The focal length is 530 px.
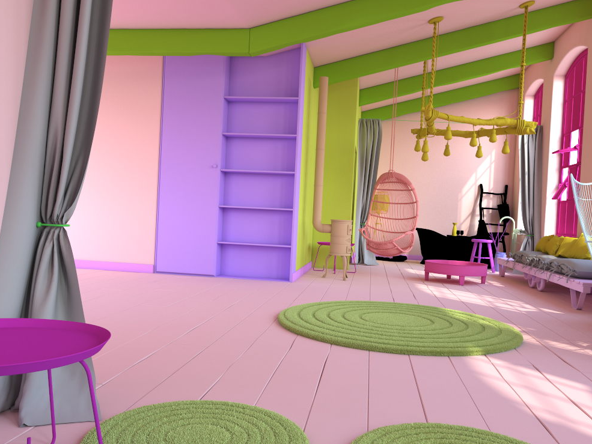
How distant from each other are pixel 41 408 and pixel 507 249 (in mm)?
11059

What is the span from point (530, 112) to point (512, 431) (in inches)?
403

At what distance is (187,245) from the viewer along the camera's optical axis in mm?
6937

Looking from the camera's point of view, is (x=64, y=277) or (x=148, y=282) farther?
(x=148, y=282)

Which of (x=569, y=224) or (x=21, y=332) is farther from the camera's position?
(x=569, y=224)

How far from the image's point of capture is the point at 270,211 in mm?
7042

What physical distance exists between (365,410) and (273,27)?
475cm

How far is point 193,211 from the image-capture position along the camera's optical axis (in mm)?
6927

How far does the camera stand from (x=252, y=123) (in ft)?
23.2

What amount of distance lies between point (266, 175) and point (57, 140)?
4813 mm

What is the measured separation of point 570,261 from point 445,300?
1.57 m

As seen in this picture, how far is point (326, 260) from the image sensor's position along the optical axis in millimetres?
7495

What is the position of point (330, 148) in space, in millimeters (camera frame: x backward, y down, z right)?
(-8889, -1230, 580)

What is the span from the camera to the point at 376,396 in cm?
255

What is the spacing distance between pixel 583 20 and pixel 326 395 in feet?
26.1

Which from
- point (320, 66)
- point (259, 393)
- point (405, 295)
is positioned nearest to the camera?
point (259, 393)

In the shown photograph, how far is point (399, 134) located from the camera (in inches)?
470

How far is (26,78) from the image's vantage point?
2.25m

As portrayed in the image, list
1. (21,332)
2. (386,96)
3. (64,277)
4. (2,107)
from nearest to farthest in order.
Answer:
(21,332) → (2,107) → (64,277) → (386,96)

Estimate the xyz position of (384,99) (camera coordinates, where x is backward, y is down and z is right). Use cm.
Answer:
(-986, -226, 163)

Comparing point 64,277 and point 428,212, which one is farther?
point 428,212

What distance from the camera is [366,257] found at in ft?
32.7

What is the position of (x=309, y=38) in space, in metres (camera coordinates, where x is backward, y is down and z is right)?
(-5.98, -2.05, 0.15)
